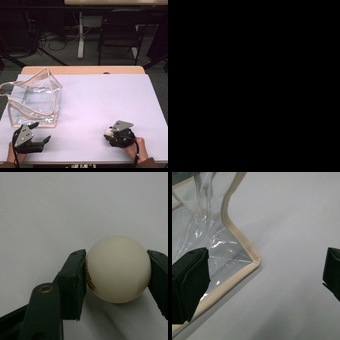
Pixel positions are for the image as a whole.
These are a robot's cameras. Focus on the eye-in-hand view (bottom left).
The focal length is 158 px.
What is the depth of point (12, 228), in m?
0.126
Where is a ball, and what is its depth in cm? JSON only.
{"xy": [118, 269], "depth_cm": 7.2}
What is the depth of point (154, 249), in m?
0.129
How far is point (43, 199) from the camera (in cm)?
14.2
